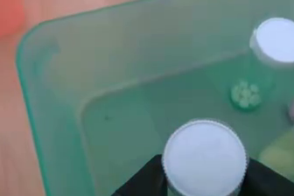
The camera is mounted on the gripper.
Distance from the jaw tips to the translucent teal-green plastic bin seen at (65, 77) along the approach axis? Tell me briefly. 0.093 metres from the fingertips.
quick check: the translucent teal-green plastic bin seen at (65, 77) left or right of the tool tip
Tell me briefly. From what I can see, left.
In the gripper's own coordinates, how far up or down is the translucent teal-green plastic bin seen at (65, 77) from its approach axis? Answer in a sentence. Jog 0.016 metres up.
